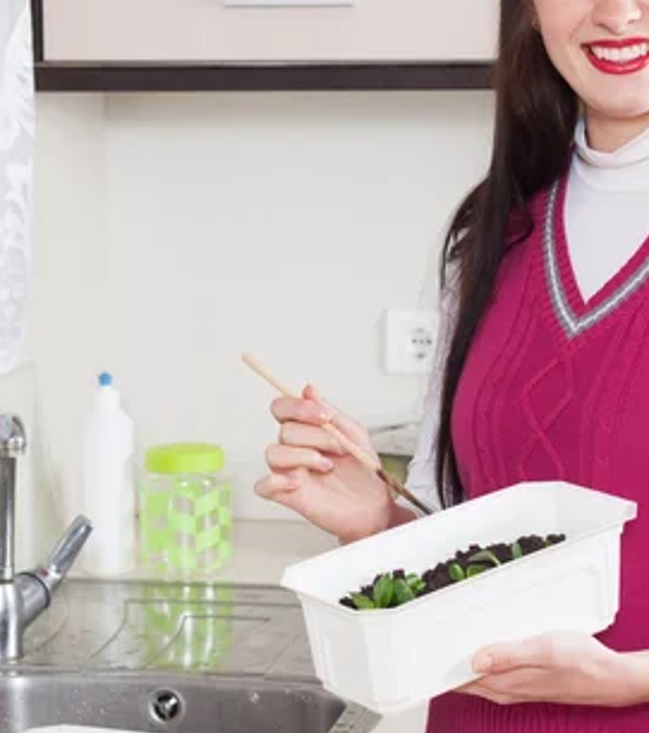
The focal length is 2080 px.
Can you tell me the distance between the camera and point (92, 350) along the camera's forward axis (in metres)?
2.85

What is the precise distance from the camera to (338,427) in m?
1.75

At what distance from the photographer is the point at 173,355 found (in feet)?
9.56

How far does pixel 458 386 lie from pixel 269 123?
1.17m

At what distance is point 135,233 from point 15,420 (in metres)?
0.68

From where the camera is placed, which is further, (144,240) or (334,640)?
(144,240)

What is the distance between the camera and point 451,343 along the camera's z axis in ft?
5.81

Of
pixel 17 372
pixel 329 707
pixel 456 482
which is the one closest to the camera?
pixel 456 482

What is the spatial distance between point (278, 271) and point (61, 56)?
0.51 meters

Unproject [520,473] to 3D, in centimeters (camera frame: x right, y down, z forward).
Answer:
(16, 9, 167)

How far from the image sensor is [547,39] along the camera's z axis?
1.66 m

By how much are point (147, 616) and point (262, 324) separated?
0.57 m

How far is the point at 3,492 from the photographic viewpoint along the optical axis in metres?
2.25

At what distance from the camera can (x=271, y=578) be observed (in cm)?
259

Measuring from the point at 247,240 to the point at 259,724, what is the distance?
0.88 meters

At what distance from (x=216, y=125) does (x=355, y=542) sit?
1345 millimetres

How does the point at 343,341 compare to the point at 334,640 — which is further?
the point at 343,341

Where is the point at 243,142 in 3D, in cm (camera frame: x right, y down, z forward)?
(-11, -30, 286)

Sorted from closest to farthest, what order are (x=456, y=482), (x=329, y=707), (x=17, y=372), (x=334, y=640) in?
(x=334, y=640), (x=456, y=482), (x=329, y=707), (x=17, y=372)

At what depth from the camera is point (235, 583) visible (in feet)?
8.33

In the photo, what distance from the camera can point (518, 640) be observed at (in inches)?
59.1

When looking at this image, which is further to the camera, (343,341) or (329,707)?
(343,341)

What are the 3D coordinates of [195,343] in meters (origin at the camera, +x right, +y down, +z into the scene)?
(-0.18, -0.03, 2.90)
